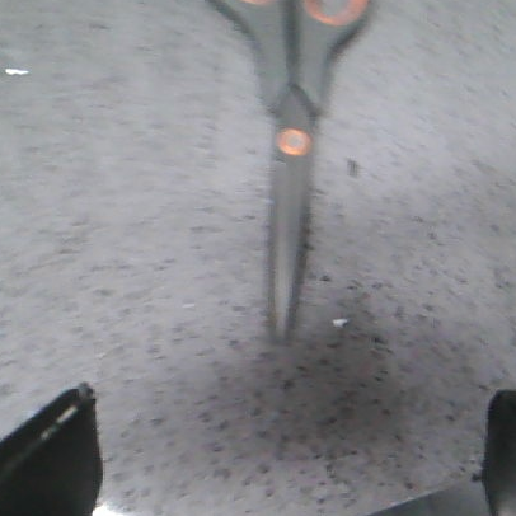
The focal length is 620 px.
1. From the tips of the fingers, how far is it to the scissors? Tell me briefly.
My estimate: 18.9 cm.
